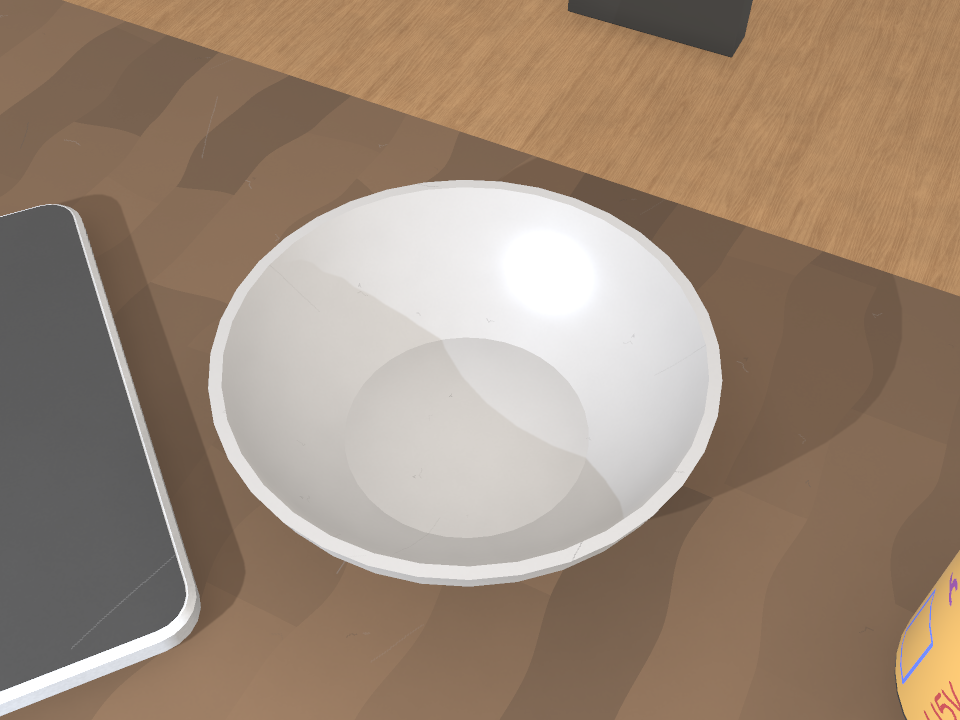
farther object (the spot at pixel (733, 335) | the spot at pixel (726, 59)):
spot at pixel (726, 59)
d(the spot at pixel (130, 609), the bowl at pixel (465, 381)) (centimetres):
10.1
distance camera to the bowl at pixel (465, 381) (centimetres):
28.5
the spot at pixel (130, 609) range from camera (centimetres):
23.9
distance from camera to the spot at pixel (87, 599) (centimetres):
24.0
